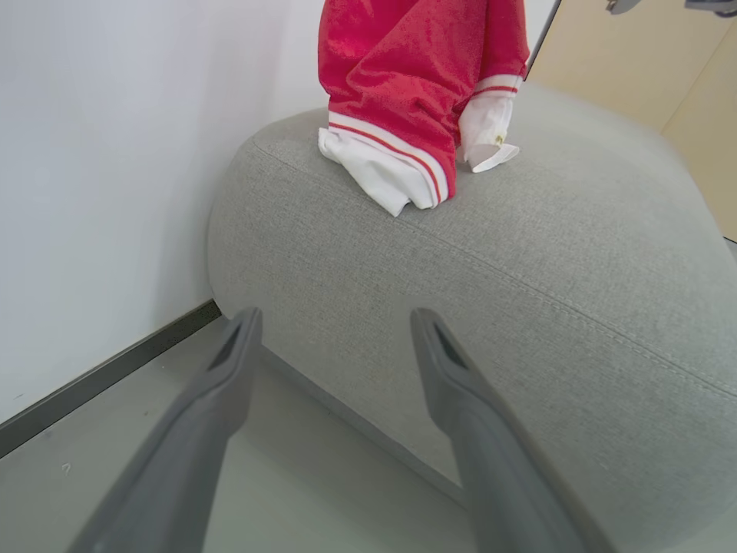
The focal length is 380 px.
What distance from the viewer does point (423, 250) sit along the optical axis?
308 millimetres

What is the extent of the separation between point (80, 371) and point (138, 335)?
7.8 cm

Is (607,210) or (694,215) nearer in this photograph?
(607,210)

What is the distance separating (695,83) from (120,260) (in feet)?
5.897

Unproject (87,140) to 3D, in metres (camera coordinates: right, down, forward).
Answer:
(-0.243, -0.117, 0.304)

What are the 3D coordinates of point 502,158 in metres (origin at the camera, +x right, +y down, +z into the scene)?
(0.125, -0.110, 0.357)

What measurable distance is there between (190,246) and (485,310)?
0.378 m

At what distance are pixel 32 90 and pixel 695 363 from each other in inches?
20.10

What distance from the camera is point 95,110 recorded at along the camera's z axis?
0.297 meters

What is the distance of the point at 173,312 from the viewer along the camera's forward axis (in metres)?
0.527

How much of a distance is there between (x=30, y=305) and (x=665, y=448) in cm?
54.2

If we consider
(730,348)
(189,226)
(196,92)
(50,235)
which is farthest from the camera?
(189,226)

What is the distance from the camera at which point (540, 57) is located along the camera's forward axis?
146.9cm

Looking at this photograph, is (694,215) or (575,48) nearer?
(694,215)

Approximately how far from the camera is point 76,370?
1.399 feet

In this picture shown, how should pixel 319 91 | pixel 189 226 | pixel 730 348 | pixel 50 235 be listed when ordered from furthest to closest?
1. pixel 319 91
2. pixel 189 226
3. pixel 50 235
4. pixel 730 348

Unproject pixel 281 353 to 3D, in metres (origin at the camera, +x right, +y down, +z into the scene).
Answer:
(-0.098, 0.087, 0.424)

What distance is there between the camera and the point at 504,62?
0.310m

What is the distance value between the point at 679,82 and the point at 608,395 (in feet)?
5.231

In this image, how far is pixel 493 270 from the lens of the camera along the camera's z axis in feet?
0.969

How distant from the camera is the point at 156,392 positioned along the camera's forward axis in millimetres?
482

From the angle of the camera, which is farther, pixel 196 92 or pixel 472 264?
pixel 196 92

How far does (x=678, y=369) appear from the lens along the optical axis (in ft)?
0.872
